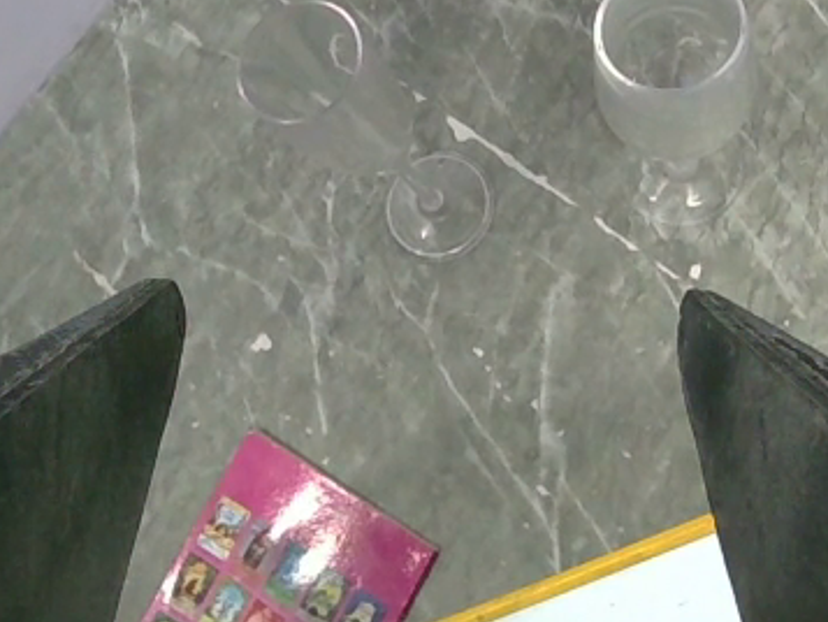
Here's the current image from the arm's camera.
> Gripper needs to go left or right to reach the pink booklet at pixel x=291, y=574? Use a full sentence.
Relative to the gripper, the pink booklet at pixel x=291, y=574 is on the left.
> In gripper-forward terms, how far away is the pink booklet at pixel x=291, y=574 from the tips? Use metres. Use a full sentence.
Along the gripper's pointing direction, the pink booklet at pixel x=291, y=574 lies ahead of the fingertips by 0.080 m.
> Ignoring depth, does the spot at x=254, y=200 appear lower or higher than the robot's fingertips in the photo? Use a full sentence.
In the photo, the spot at x=254, y=200 appears higher than the robot's fingertips.
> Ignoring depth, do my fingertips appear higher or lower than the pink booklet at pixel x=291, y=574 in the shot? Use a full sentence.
The fingertips are higher in the shot.
